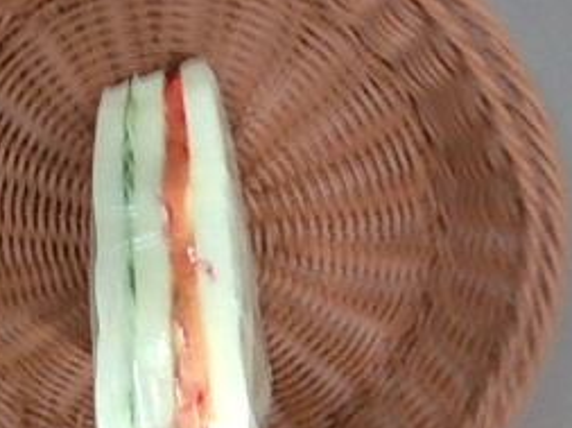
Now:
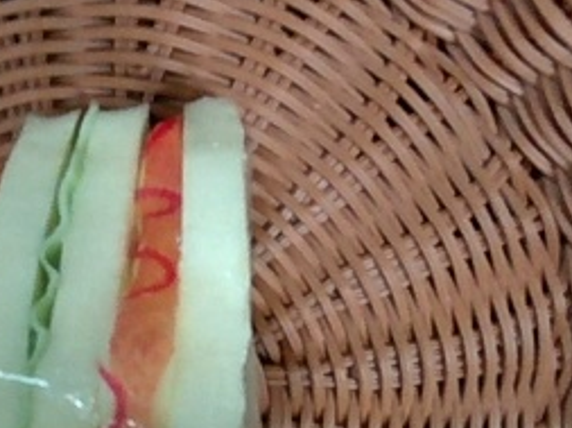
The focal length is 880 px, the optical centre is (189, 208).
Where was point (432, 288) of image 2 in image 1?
[339, 136]
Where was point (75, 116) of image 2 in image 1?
[127, 83]
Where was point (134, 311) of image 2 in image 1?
[170, 169]
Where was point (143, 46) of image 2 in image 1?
[155, 38]
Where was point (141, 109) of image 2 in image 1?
[160, 73]
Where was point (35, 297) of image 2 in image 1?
[123, 174]
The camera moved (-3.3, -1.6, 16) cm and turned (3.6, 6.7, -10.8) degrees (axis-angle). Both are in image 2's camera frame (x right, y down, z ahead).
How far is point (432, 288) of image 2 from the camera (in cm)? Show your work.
Match in image 1: (339, 136)
Lens distortion: small
Corrected for the turn = (339, 136) rotated by (-3.6, -6.7, 10.8) degrees = (241, 211)
Parallax in x = 241 - 432 = -191 px
Pixels from centre = 241 - 189 = 52 px
Depth = (focal length · move right - pixels from centre · move ahead) / parallax = (880 · (-3.3) - 52 · 16) / (-191) = (-2904 - 832) / (-191) = -3736 / (-191) = 19.6 cm
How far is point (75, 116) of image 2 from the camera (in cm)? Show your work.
Match in image 1: (127, 83)
Lens distortion: small
Corrected for the turn = (127, 83) rotated by (-3.6, -6.7, 10.8) degrees = (43, 118)
Parallax in x = 43 - 75 = -32 px
Pixels from centre = 43 - 189 = -146 px
Depth = (focal length · move right - pixels from centre · move ahead) / parallax = (880 · (-3.3) - (-146) · 16) / (-32) = (-2904 - (-2336)) / (-32) = -568 / (-32) = 17.8 cm
